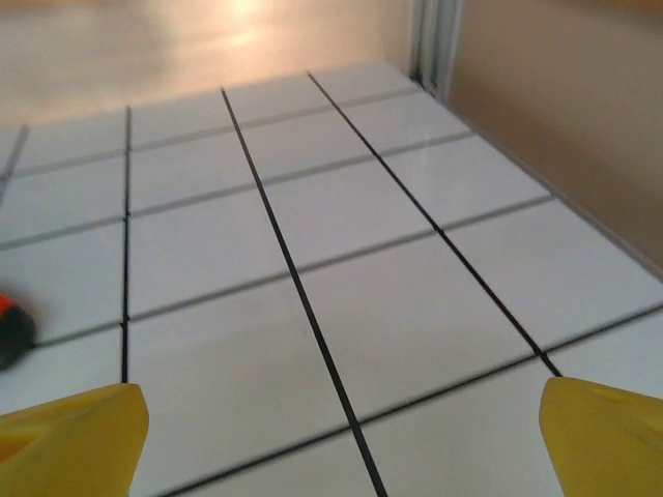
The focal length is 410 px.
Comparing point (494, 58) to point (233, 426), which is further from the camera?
point (494, 58)

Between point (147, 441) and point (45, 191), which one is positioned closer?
point (147, 441)

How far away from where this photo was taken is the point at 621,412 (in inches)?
2.78

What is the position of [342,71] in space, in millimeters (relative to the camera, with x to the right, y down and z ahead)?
(13, -210, 473)

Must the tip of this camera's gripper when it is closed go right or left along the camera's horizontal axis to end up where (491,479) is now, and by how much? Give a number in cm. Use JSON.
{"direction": "right", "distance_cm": 6.4}

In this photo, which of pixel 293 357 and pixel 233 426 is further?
pixel 293 357

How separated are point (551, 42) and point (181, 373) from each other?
0.377 metres

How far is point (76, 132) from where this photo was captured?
40.0 cm

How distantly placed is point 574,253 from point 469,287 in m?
0.075

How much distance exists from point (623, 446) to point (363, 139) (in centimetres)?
33.0

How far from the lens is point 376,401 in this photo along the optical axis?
0.192m

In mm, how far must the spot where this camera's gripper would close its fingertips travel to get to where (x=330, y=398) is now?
108

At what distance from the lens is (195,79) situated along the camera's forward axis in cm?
44.1

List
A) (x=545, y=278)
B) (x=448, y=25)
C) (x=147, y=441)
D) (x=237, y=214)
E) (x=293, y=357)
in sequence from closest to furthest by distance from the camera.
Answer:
(x=147, y=441)
(x=293, y=357)
(x=545, y=278)
(x=237, y=214)
(x=448, y=25)

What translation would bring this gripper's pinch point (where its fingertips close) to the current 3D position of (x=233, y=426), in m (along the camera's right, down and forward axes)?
(-0.047, 0.045, 0.094)

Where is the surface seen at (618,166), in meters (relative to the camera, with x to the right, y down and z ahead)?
(0.216, -0.065, 0.304)

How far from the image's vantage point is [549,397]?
3.50 inches

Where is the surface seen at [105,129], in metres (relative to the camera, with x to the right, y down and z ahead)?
(-0.222, -0.121, 0.399)

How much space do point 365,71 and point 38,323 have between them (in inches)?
15.82

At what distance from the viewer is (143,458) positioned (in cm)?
17.8

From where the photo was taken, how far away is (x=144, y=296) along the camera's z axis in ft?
0.803

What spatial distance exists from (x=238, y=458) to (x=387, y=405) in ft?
0.232

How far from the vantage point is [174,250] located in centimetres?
27.3

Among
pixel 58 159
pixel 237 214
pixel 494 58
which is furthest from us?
pixel 494 58

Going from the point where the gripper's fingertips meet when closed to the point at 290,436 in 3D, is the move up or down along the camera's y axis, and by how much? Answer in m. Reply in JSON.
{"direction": "down", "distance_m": 0.048}

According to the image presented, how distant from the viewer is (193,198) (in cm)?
31.2

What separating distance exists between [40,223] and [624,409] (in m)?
0.355
